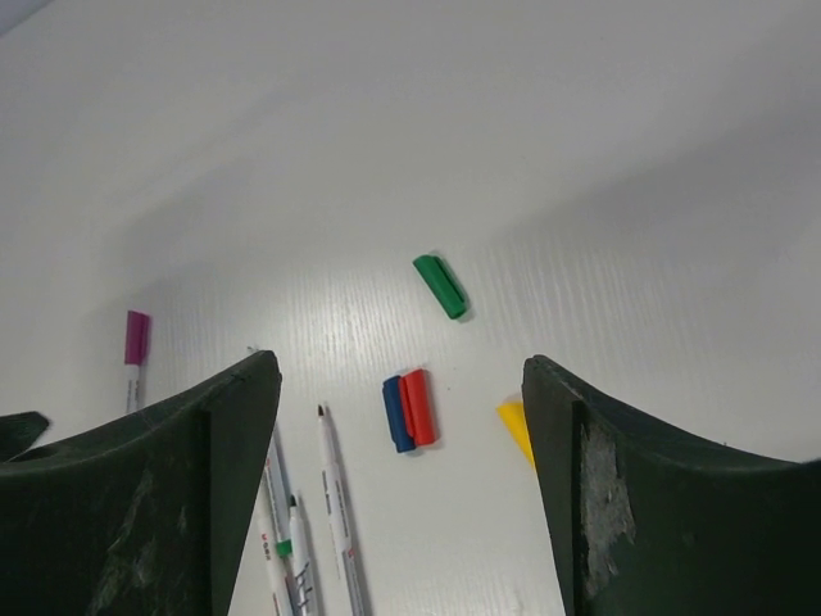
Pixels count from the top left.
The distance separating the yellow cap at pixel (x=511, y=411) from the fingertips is 4.8 inches.
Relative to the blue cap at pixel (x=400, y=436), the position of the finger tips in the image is higher.
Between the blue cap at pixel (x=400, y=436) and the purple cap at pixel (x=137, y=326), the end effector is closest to the blue cap.
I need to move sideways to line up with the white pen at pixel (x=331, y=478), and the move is 1.9 inches to the left.
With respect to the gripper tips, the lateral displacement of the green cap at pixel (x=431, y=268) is 0.4 inches to the right.
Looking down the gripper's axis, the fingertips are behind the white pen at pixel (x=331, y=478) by 1.0 inches.
